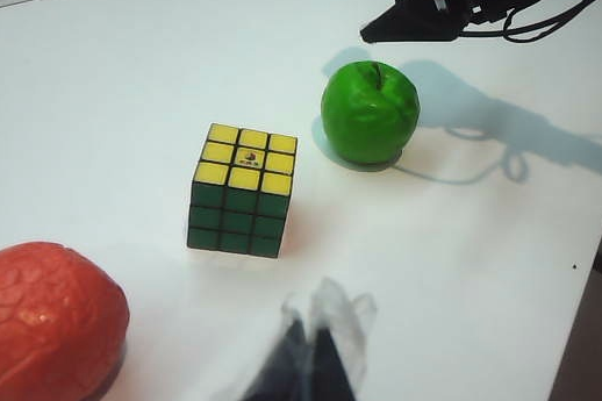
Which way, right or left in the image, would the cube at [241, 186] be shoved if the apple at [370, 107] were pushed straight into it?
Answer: left
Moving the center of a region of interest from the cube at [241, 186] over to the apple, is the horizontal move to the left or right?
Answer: right
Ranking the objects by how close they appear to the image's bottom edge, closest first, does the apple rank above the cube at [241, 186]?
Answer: no
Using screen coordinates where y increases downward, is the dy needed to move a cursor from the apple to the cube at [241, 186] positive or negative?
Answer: positive
